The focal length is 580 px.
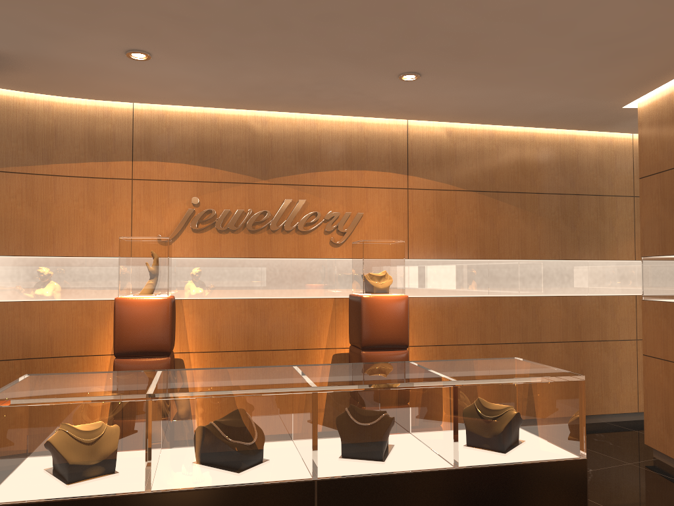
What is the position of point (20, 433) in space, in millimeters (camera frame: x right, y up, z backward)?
(-1163, -661, -2142)

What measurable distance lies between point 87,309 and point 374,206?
9.78 ft

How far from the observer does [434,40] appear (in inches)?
160

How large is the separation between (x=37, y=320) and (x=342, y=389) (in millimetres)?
3951

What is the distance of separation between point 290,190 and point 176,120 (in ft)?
4.24

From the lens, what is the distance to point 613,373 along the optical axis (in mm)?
6672

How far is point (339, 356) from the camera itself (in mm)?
5972

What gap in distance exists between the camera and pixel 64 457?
2.17m

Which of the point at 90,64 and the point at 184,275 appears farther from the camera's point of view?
the point at 184,275

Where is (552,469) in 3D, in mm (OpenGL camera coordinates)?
(961, -964, -2603)

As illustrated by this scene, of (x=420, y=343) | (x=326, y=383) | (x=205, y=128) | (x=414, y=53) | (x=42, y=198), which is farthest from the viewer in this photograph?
(x=420, y=343)

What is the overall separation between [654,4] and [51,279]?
518 cm

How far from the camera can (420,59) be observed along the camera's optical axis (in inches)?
174

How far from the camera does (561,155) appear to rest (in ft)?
21.7

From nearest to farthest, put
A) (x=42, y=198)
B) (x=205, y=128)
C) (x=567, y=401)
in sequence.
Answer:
(x=567, y=401), (x=42, y=198), (x=205, y=128)

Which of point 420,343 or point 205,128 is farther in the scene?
point 420,343

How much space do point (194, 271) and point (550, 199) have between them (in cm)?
397

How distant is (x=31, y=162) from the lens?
529 cm

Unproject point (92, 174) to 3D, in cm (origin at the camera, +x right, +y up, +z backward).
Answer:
(-230, 73, -550)

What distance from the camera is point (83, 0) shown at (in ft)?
11.4

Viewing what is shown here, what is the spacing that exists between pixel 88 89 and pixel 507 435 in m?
4.50

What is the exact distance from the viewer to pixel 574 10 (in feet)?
11.8
